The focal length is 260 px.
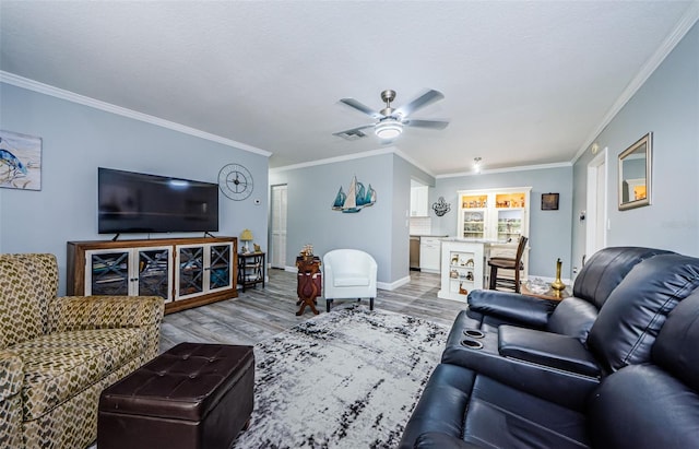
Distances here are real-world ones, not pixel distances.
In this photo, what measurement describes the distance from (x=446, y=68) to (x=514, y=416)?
2346 mm

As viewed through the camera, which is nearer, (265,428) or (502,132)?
(265,428)

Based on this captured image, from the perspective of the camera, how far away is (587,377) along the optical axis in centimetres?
105

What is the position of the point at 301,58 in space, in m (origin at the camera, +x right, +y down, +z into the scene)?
(-0.37, -1.31, 2.05)

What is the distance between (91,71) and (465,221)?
21.3ft

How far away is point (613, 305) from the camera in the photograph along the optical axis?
46.4 inches

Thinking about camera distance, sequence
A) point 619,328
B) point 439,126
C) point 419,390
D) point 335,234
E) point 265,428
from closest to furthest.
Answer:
point 619,328 → point 265,428 → point 419,390 → point 439,126 → point 335,234

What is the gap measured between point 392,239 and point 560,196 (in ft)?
12.3

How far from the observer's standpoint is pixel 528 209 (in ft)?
17.9

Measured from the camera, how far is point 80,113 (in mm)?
2824

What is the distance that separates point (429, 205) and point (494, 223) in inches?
61.0

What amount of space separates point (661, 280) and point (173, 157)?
464 cm

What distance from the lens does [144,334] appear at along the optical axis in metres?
1.70

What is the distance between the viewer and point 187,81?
2439 millimetres

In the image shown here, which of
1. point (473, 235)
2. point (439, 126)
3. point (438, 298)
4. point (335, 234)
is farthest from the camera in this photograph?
point (473, 235)

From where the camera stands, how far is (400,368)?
209cm

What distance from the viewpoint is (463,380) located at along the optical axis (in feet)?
3.78

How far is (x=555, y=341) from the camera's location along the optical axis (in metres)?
1.27

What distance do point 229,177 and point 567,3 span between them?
168 inches

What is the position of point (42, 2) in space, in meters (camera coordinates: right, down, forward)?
(-1.87, -1.35, 1.59)

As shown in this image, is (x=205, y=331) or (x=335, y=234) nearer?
(x=205, y=331)

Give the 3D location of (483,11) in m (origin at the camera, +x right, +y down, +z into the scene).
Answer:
(0.81, -1.30, 1.58)
